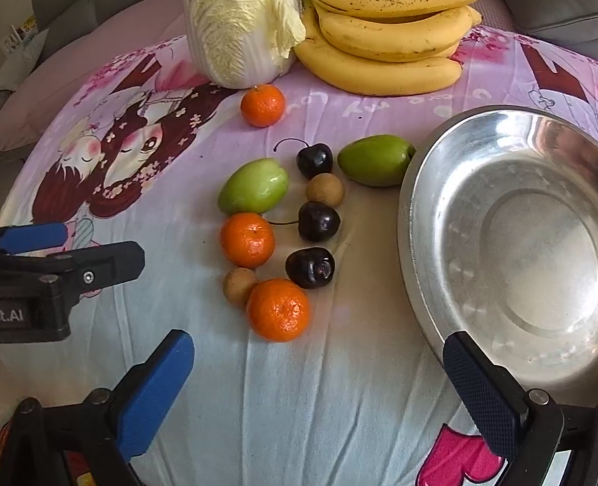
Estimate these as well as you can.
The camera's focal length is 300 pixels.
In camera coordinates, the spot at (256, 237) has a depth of 8 in.
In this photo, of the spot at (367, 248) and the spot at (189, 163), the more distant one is the spot at (189, 163).
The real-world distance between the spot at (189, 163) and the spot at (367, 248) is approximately 7 in.
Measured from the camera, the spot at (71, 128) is 14 in away.
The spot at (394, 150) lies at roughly 7 in from the camera.
